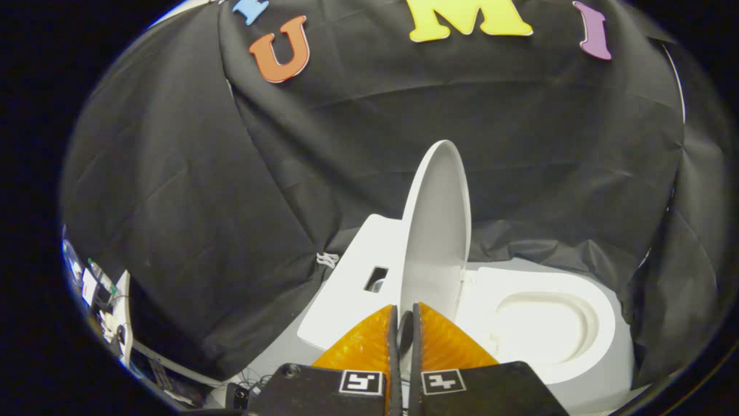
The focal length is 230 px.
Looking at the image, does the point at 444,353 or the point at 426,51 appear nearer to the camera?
the point at 444,353

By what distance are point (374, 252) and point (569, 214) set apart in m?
0.883

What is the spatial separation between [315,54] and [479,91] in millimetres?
618

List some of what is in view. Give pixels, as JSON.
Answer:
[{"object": "toilet lid", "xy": [437, 226]}, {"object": "white toilet seat", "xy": [553, 328]}]

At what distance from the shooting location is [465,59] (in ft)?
1.754

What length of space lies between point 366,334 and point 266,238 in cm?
42.8

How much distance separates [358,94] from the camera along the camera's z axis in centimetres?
76.1

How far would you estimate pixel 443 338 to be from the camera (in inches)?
3.62

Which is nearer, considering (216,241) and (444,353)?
(444,353)

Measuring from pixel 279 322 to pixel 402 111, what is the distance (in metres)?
0.803

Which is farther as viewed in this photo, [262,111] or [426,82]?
[262,111]

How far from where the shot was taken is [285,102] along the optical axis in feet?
2.892

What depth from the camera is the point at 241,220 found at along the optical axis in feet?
1.427

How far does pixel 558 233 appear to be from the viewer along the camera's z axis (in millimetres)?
805

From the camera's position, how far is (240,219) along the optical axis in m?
0.433

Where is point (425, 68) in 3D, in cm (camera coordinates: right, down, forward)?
(15.7, -52.1, 60.8)

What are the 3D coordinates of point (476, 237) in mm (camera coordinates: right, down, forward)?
(532, 169, 1076)

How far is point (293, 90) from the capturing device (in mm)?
824
